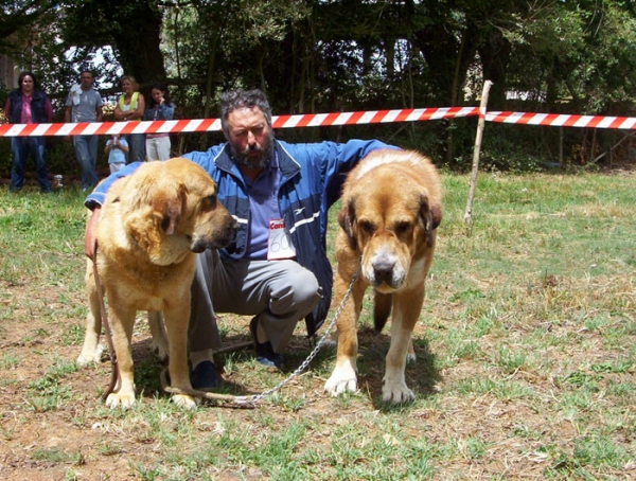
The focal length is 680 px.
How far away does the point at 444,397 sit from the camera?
361 cm

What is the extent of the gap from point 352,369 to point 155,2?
10.8m

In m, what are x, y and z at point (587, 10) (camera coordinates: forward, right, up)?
(14.71, 5.84, 4.99)

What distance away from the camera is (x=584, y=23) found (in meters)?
14.2

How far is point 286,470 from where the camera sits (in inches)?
110

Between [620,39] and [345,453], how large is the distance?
14.3m

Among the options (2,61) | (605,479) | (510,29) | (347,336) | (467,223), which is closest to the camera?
(605,479)

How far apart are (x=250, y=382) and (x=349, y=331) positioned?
662mm

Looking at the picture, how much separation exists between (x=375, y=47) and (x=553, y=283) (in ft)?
35.2

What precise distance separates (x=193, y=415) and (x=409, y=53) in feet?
43.1

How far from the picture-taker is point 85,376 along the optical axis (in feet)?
12.7

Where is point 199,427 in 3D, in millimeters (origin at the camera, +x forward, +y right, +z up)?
(3234, -562, -890)

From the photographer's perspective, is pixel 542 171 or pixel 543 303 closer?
pixel 543 303

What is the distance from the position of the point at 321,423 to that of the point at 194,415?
0.63 meters

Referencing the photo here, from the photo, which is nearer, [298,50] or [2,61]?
[298,50]

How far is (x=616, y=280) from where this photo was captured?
18.4 feet

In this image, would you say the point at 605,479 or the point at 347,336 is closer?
the point at 605,479

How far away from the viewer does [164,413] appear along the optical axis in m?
3.31

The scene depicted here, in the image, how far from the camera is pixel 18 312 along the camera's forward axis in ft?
16.3

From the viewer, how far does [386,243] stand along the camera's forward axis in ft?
10.8

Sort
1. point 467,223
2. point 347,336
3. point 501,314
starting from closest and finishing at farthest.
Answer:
point 347,336 → point 501,314 → point 467,223

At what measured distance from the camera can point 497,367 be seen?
401cm

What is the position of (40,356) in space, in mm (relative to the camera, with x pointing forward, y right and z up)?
(4164, -1698, -711)
